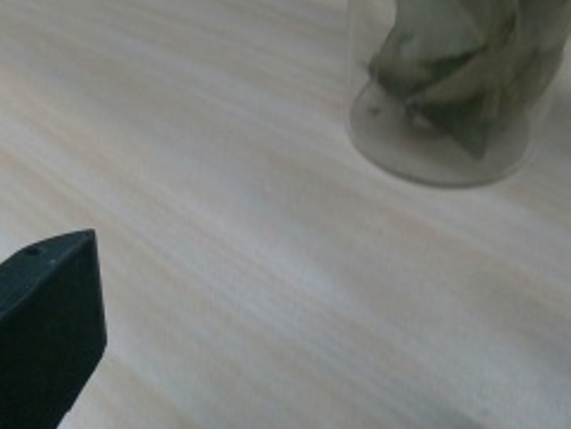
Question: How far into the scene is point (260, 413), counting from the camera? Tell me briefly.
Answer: Point (260, 413) sits 5 inches from the camera.

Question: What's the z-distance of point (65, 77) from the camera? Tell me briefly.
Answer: Measured from the camera, point (65, 77) is 8 inches away.

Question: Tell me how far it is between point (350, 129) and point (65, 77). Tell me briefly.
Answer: The estimated distance from point (65, 77) to point (350, 129) is 5 inches.

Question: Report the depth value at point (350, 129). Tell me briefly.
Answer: From the viewpoint of this photo, point (350, 129) is 7 inches away.

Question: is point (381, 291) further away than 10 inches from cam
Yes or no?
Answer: No

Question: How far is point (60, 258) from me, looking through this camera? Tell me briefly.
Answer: The camera sees point (60, 258) at a depth of 3 inches.

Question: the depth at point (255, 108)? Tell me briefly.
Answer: Seen from the camera, point (255, 108) lies at a depth of 7 inches.

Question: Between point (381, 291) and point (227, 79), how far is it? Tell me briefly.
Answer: The direct distance between point (227, 79) and point (381, 291) works out to 4 inches.

